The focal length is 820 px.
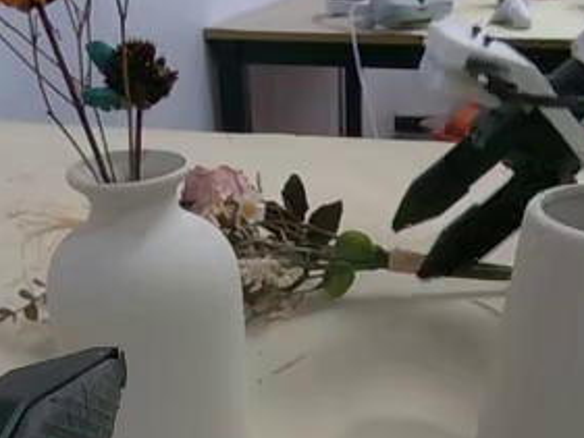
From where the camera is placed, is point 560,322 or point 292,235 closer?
point 560,322

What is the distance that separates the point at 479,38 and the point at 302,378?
190 mm

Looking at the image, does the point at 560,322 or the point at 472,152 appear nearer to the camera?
the point at 560,322

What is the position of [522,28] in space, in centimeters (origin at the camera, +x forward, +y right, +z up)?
(134.2, 37.0, 30.5)

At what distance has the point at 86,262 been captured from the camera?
0.998 ft

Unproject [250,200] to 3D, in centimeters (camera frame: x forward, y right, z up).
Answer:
(53.0, -2.6, 1.1)

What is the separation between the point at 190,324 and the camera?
310 mm

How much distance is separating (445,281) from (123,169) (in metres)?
0.263

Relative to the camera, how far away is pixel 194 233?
1.027ft

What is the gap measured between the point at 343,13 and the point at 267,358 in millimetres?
1139

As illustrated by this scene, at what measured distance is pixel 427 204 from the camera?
1.568ft

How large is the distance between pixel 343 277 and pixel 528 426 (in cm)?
26.4

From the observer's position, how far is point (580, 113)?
1.294 feet

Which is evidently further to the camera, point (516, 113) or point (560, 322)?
point (516, 113)

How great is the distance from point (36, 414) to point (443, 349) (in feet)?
1.274

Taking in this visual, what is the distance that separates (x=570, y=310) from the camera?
0.234 m

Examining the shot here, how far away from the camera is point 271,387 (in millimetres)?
417

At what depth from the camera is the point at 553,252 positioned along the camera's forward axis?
23.4 cm

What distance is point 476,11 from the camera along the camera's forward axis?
1.503m

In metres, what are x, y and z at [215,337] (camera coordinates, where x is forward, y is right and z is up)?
(0.319, -0.030, -0.046)

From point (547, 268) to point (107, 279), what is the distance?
0.509 feet
